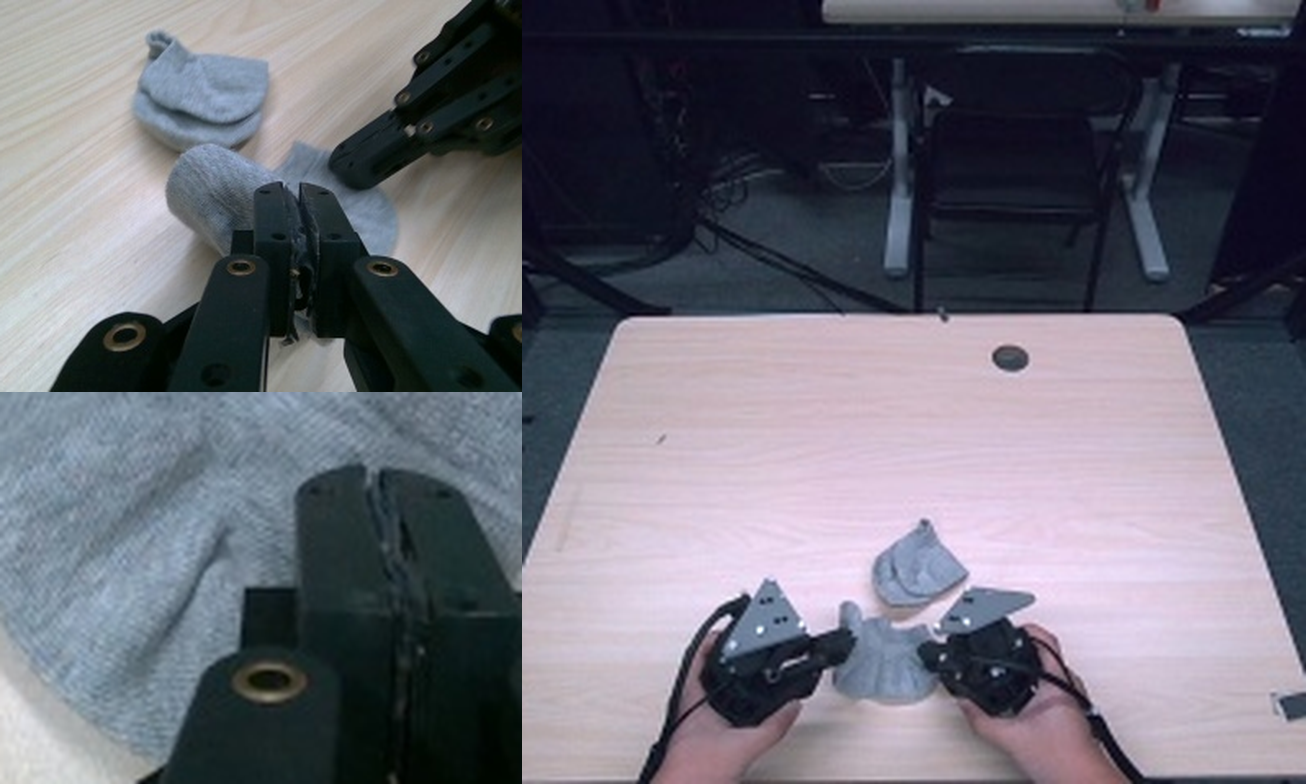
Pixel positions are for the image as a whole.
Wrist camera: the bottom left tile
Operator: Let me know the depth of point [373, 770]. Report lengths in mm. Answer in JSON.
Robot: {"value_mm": 77}
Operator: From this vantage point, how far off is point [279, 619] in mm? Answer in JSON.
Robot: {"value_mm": 83}
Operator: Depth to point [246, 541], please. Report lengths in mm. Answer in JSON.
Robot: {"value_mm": 101}
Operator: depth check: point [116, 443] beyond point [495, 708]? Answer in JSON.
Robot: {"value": true}
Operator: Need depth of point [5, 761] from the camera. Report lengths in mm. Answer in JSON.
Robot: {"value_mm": 115}
